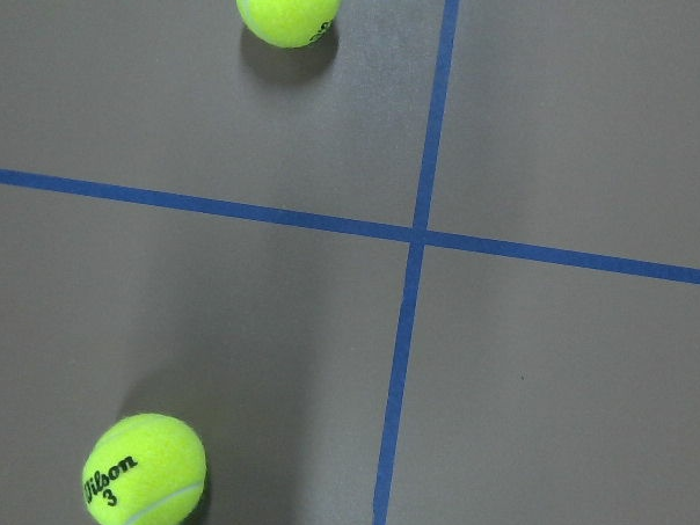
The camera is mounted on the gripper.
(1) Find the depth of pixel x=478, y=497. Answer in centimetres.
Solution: 35.0 centimetres
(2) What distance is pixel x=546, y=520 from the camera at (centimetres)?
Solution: 34.9 centimetres
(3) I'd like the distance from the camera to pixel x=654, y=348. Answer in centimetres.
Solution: 35.8 centimetres
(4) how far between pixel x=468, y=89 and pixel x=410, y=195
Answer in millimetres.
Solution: 85 millimetres
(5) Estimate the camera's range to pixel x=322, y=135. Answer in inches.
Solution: 14.6 inches
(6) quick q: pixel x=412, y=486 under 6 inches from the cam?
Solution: no
